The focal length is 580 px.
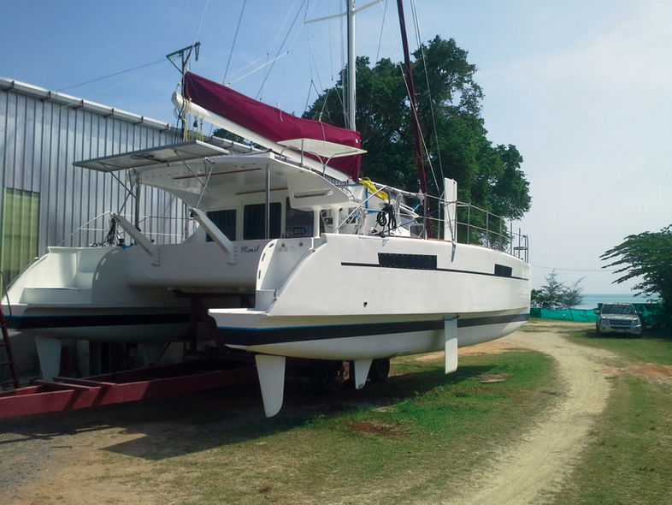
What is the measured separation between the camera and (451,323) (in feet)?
27.8

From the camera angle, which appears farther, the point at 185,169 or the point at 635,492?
the point at 185,169

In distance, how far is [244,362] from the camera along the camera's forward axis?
26.4 feet

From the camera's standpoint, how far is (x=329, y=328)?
259 inches

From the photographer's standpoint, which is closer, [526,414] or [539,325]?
[526,414]

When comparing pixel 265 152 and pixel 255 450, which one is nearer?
pixel 255 450

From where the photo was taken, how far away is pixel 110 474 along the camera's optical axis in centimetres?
500

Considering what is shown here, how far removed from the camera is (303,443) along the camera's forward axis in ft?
19.6

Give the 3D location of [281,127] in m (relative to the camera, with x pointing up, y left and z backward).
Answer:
(1.78, 0.77, -8.28)

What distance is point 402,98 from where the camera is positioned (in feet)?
88.2

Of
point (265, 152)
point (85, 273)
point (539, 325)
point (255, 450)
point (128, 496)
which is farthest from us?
point (539, 325)

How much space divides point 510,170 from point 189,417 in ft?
104

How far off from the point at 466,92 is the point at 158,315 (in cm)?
2490

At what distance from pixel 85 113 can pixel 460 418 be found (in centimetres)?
811

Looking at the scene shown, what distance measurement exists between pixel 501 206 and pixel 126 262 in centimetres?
3118

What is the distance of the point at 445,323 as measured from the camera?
8.38 meters

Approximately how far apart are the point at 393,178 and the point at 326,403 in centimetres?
1940

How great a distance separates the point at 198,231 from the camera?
9141mm

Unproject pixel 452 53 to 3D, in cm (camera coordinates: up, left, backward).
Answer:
(954, -560, -2794)

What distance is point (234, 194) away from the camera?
8602 millimetres

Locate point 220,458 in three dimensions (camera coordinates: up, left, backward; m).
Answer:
(-1.93, 1.09, -5.47)

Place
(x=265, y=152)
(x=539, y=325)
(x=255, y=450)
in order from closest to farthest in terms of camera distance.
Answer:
(x=255, y=450) → (x=265, y=152) → (x=539, y=325)

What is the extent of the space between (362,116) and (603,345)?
50.9 feet
